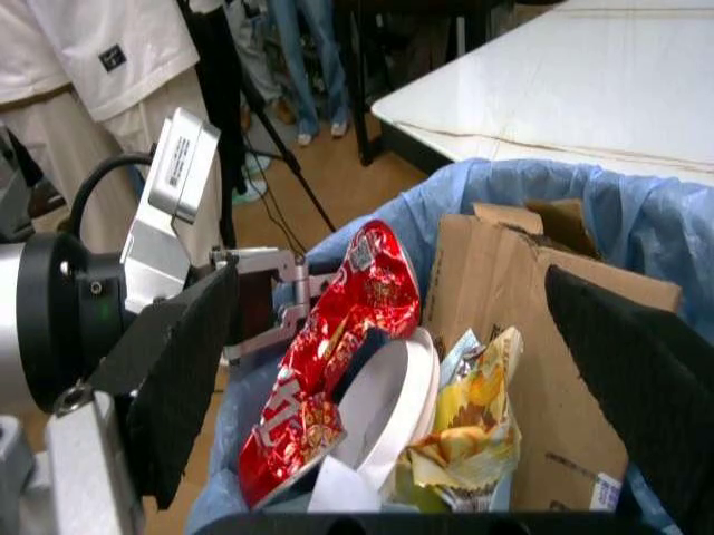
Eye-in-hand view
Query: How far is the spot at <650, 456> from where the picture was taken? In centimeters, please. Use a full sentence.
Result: Measured from the camera, the spot at <650, 456> is 7.9 centimeters away.
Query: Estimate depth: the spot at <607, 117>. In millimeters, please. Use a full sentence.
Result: Along the camera's viewing axis, the spot at <607, 117> is 400 millimeters out.
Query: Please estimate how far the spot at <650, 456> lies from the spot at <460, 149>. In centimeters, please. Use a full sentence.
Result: The spot at <650, 456> and the spot at <460, 149> are 39.1 centimeters apart.
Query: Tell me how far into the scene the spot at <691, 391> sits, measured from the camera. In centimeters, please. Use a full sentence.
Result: The depth of the spot at <691, 391> is 6.9 centimeters.
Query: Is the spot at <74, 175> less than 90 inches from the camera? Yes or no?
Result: yes
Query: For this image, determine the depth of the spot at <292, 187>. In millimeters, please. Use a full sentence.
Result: Looking through the camera, the spot at <292, 187> is about 2176 millimeters away.
